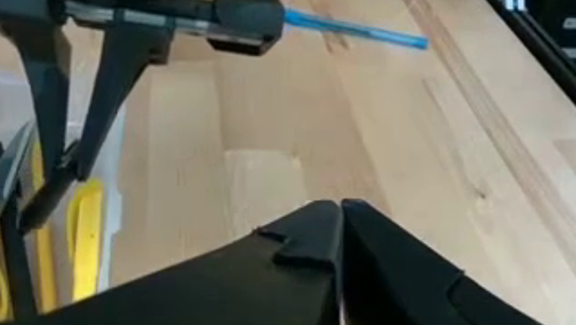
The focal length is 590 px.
What's the depth of point (504,159) in this frame? 400mm
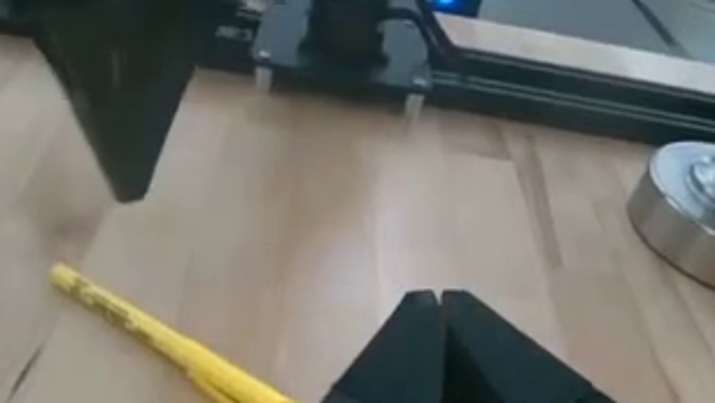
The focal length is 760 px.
What's the depth of point (31,229) in this frame? 369mm
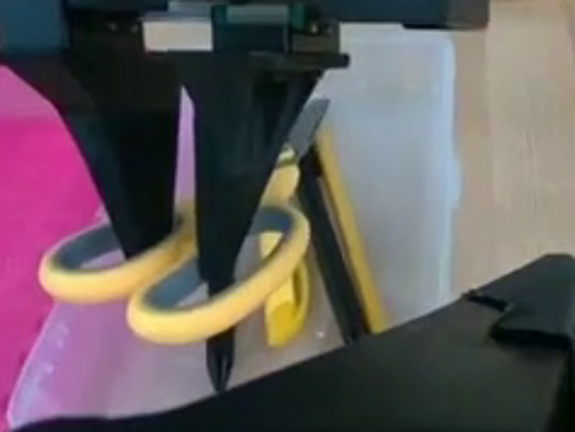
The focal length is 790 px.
What's the depth of point (556,91) in this frame? 373mm
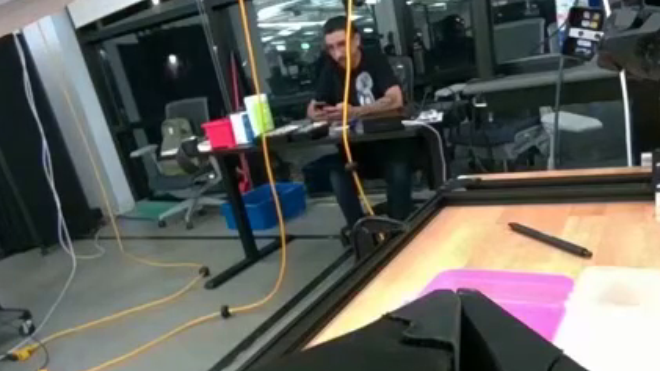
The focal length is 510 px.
What's the depth of point (632,25) in this frame? 490mm
